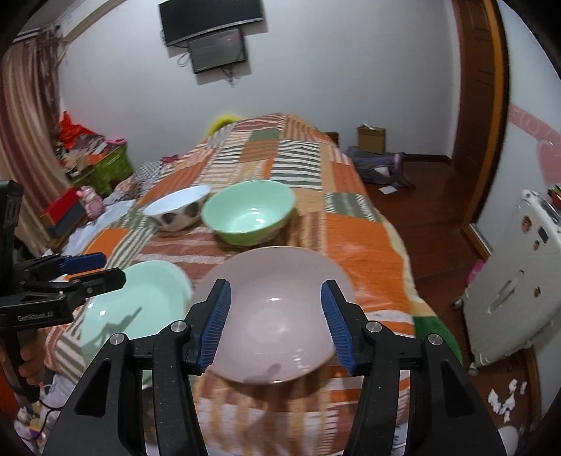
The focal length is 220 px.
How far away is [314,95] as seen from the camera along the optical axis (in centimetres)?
137.6

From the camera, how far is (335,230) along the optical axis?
0.290m

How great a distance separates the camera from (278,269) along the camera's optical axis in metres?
0.243

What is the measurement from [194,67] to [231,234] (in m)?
1.539

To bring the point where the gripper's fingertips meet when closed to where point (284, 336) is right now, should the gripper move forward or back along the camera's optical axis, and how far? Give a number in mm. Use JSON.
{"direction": "forward", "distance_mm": 72}

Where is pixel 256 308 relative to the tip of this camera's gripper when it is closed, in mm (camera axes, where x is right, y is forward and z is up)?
(-21, 103, -47)

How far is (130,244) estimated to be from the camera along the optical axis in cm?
37.9

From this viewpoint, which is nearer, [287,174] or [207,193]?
[207,193]

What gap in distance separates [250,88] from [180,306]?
1.608 metres

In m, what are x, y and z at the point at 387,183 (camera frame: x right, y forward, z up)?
(0.835, 1.419, 0.369)

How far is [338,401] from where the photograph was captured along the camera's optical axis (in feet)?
0.444

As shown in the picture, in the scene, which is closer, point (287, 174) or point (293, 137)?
point (287, 174)

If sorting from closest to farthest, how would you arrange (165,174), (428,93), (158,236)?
1. (158,236)
2. (165,174)
3. (428,93)

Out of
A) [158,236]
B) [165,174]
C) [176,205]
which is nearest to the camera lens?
[158,236]

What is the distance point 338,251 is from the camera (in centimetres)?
25.6

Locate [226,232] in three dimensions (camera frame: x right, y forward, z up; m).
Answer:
(-0.064, 0.281, 0.001)

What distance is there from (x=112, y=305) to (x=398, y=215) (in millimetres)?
1421

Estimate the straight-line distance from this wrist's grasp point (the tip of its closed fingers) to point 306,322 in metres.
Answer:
0.097

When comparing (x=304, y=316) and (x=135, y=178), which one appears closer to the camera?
(x=304, y=316)

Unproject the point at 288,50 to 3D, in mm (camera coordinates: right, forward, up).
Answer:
(98, 1133, 1302)

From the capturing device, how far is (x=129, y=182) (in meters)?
1.077

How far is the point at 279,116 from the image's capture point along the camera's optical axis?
2.706 feet

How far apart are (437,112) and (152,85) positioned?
2485mm

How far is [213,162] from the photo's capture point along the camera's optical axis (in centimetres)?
61.6

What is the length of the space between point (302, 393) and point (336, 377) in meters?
0.032

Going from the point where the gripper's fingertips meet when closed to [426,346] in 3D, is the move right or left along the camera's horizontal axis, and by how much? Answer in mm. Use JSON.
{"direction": "right", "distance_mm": 55}

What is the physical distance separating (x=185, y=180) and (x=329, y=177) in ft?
1.269
